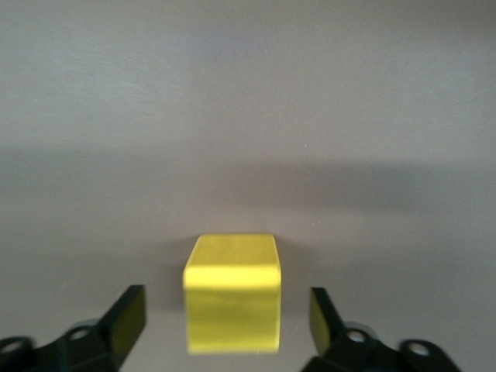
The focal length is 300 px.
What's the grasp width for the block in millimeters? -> 50
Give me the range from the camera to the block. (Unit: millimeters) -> 154
